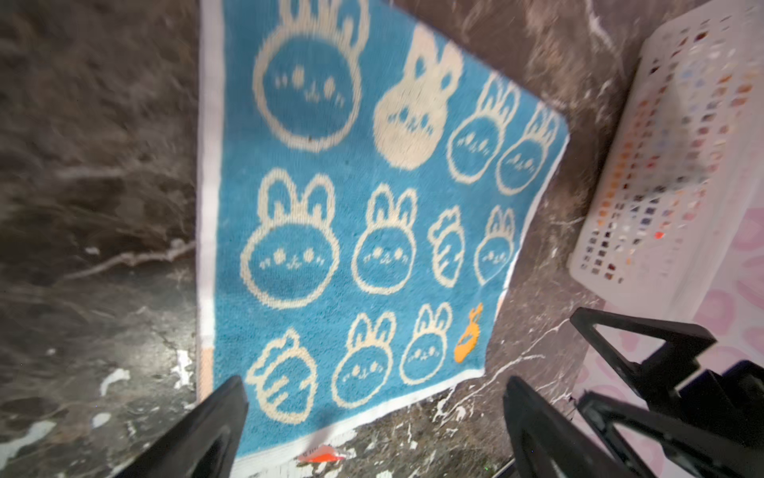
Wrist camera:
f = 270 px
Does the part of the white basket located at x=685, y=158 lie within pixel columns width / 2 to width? Yes.
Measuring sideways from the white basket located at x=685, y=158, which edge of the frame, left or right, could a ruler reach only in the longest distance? Left.
